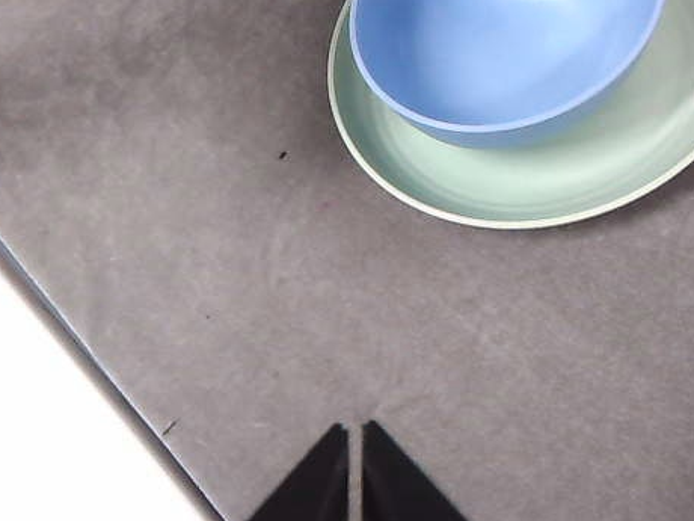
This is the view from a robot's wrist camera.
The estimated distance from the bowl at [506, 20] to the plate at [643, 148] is 10.1 centimetres.
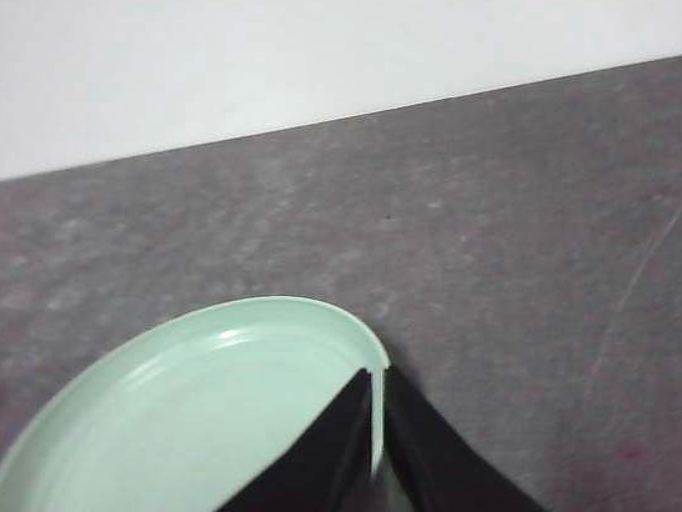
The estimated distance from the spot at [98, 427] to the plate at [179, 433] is 5.0 centimetres.
